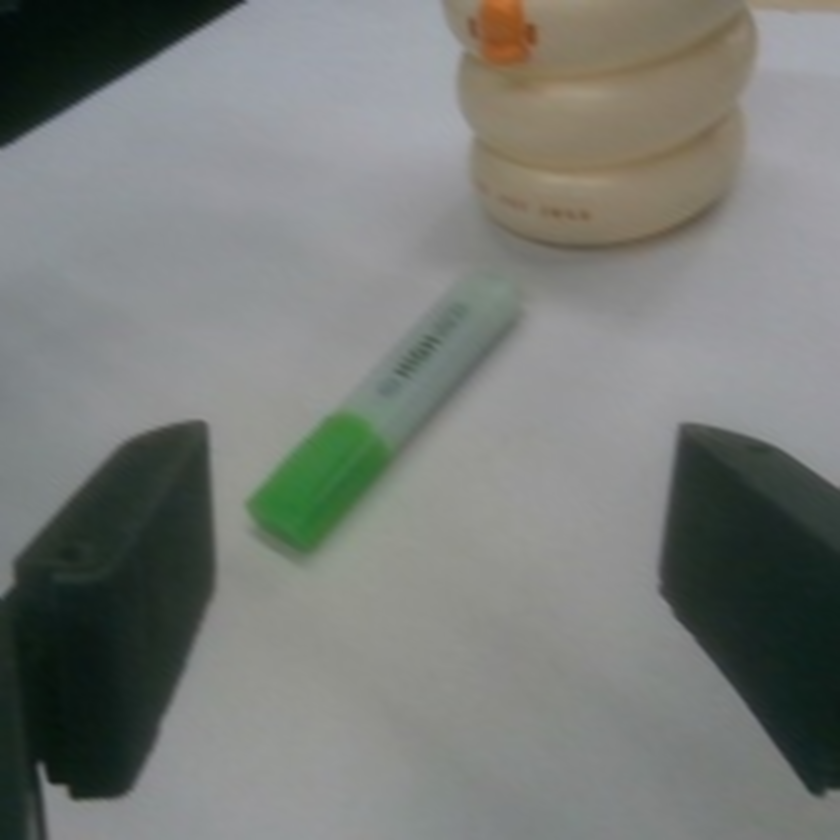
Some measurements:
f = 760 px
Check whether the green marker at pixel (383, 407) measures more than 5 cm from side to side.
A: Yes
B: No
B
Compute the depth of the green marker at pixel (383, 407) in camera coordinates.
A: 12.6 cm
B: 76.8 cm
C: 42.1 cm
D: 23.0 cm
D
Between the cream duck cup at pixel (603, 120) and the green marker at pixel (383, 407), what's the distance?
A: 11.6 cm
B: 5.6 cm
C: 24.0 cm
A
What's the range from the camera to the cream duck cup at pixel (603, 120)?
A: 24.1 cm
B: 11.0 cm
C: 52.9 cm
A
